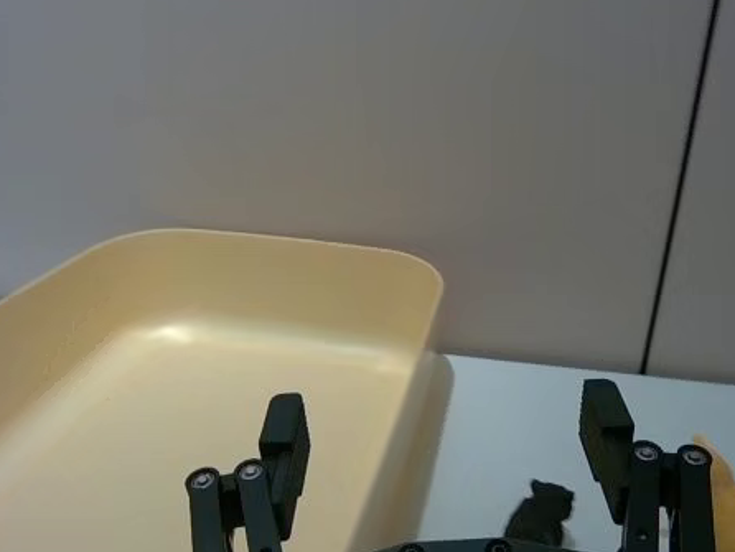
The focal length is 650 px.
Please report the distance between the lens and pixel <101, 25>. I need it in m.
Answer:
0.441 m
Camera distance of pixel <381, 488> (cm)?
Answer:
28.7 cm
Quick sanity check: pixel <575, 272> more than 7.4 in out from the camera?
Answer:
Yes
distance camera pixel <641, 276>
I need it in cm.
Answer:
43.2 cm
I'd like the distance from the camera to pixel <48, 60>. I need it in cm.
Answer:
46.2 cm
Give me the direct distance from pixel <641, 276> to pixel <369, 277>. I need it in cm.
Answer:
19.0 cm
